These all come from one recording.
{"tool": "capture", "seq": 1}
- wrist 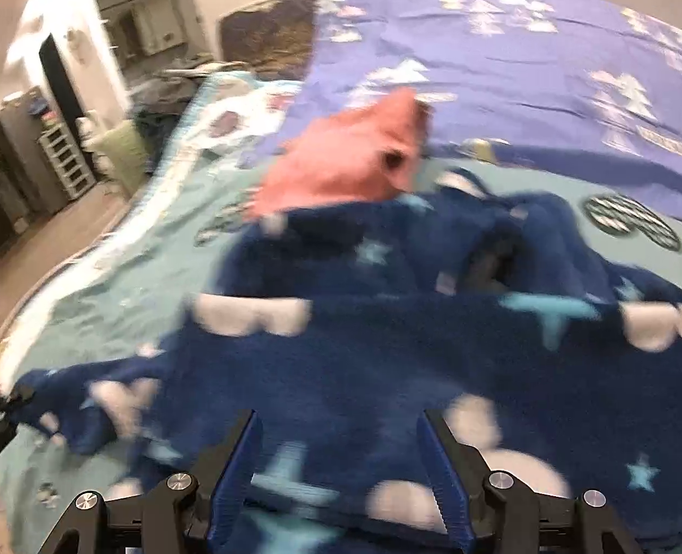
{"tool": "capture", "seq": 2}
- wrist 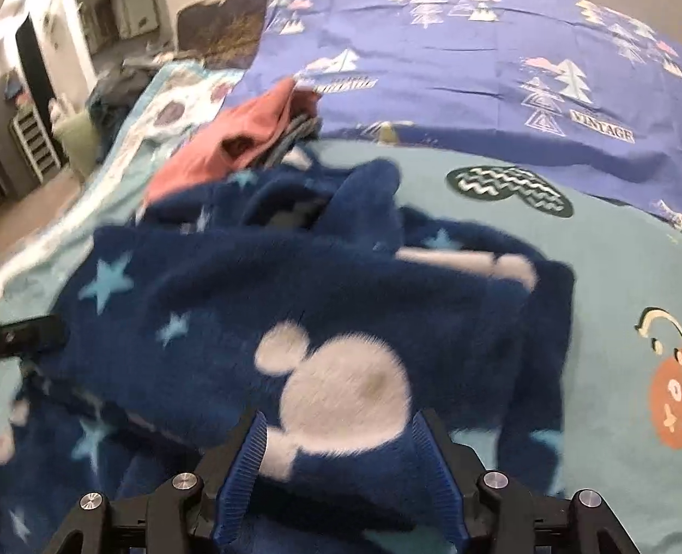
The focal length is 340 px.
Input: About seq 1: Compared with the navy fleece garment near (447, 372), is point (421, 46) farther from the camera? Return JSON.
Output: {"value": true}
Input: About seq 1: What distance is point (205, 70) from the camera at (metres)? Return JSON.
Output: {"value_m": 0.92}
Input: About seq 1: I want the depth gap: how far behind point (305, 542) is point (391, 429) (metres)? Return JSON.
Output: {"value_m": 0.03}
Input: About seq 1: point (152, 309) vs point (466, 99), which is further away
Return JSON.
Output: {"value": "point (466, 99)"}
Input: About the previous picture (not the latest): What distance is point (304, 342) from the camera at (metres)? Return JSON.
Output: {"value_m": 0.19}
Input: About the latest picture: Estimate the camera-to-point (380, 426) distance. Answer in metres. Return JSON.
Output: {"value_m": 0.13}
